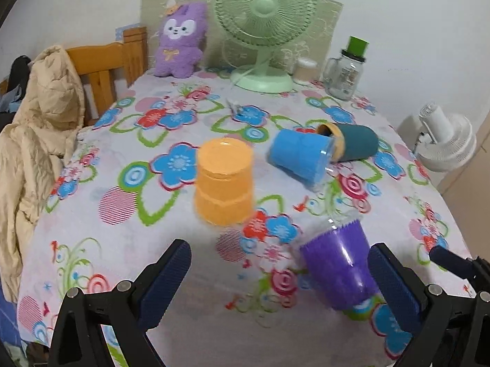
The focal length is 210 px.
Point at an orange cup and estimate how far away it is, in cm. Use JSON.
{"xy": [224, 195], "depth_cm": 19.1}
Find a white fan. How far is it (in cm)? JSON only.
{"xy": [447, 145], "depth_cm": 61.3}
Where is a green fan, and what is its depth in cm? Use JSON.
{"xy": [266, 0], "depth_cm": 29.1}
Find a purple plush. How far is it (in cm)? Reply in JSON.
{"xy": [183, 28], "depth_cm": 40.4}
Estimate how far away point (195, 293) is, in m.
0.17
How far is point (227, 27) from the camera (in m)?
0.35
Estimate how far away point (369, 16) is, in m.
0.48
